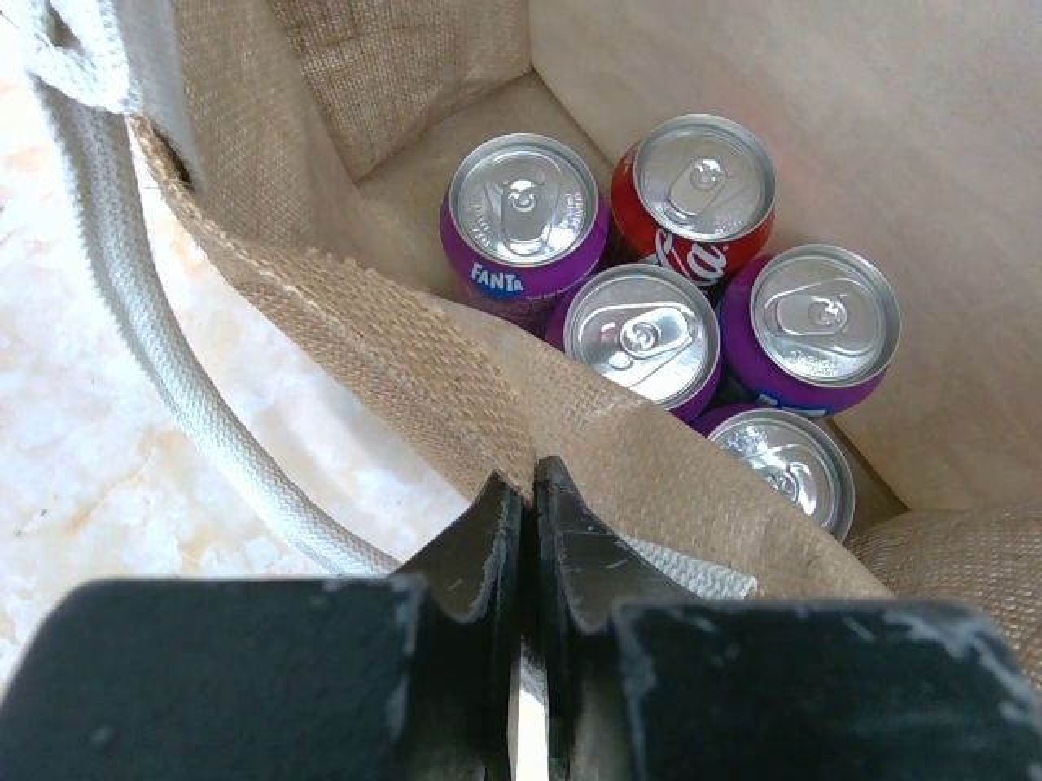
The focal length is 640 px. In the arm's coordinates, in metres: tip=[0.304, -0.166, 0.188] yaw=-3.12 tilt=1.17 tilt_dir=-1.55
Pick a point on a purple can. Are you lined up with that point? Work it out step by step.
Purple can: pixel (523, 210)
Spot straight below the gripper: (533, 473)
Error right in the picture ≈ -0.006 m
Error up in the picture ≈ 0.105 m
Picture right, in the arm's axes = (cos(yaw), sin(yaw)) = (cos(-3.12), sin(-3.12)) = (-1.000, -0.022)
Picture up, in the arm's axes = (-sin(yaw), cos(yaw)) = (0.022, -1.000)
Move = error right · picture right + error up · picture up = -0.006 · (-1.000, -0.022) + 0.105 · (0.022, -1.000) = (0.008, -0.105) m
Goal = tip + move = (0.304, -0.166) + (0.008, -0.105) = (0.312, -0.271) m
Length of the move = √(0.008² + (-0.105)²) = 0.105 m
Lined up (within 0.02 m)? 0.105 ≥ 0.02, so no
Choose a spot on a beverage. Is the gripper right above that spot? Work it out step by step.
Beverage: pixel (808, 313)
Spot straight below the gripper: (533, 473)
Error right in the picture ≈ 0.095 m
Error up in the picture ≈ 0.067 m
Picture right, in the arm's axes = (cos(yaw), sin(yaw)) = (cos(-3.12), sin(-3.12)) = (-1.000, -0.022)
Picture up, in the arm's axes = (-sin(yaw), cos(yaw)) = (0.022, -1.000)
Move = error right · picture right + error up · picture up = 0.095 · (-1.000, -0.022) + 0.067 · (0.022, -1.000) = (-0.094, -0.069) m
Goal = tip + move = (0.304, -0.166) + (-0.094, -0.069) = (0.210, -0.235) m
Length of the move = √((-0.094)² + (-0.069)²) = 0.117 m
Lined up (within 0.02 m)? 0.117 ≥ 0.02, so no
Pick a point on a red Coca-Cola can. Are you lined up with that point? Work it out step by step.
Red Coca-Cola can: pixel (692, 191)
Spot straight below the gripper: (533, 473)
Error right in the picture ≈ 0.056 m
Error up in the picture ≈ 0.113 m
Picture right, in the arm's axes = (cos(yaw), sin(yaw)) = (cos(-3.12), sin(-3.12)) = (-1.000, -0.022)
Picture up, in the arm's axes = (-sin(yaw), cos(yaw)) = (0.022, -1.000)
Move = error right · picture right + error up · picture up = 0.056 · (-1.000, -0.022) + 0.113 · (0.022, -1.000) = (-0.054, -0.114) m
Goal = tip + move = (0.304, -0.166) + (-0.054, -0.114) = (0.250, -0.280) m
Length of the move = √((-0.054)² + (-0.114)²) = 0.126 m
Lined up (within 0.02 m)? 0.126 ≥ 0.02, so no
